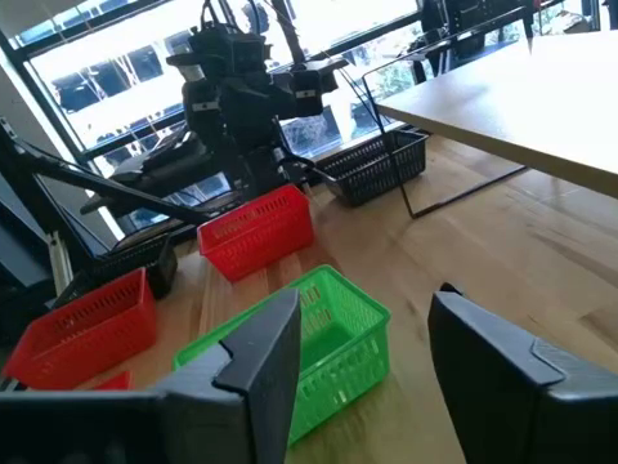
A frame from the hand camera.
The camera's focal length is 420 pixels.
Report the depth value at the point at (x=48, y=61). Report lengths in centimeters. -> I'd estimate 272.1 centimeters.
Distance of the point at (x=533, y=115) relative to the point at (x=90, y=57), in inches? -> approx 123.0 inches
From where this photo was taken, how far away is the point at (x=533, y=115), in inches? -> It's 10.4 inches away.
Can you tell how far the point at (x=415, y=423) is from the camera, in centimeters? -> The point at (x=415, y=423) sits about 27.4 centimeters away.
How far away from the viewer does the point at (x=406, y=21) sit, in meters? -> Close to 3.165 meters.
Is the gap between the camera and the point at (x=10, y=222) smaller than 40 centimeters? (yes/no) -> No
